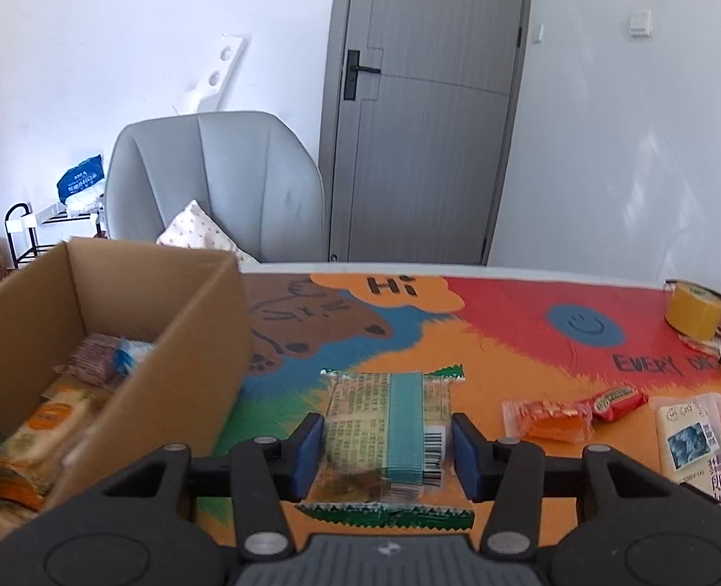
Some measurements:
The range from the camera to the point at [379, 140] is 1.755 m.
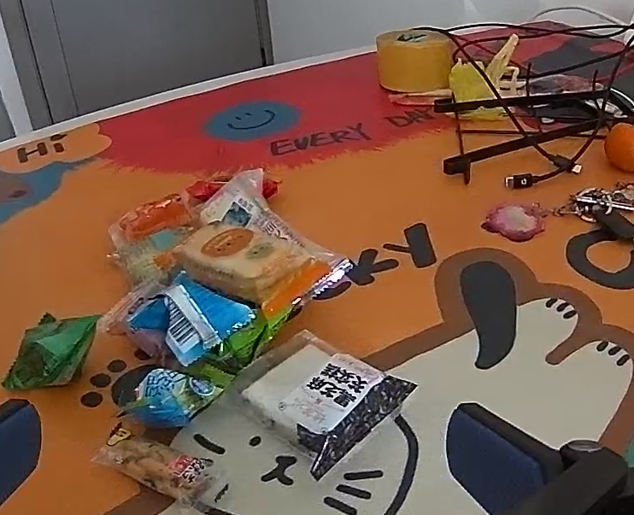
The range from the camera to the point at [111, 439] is 0.292 m.
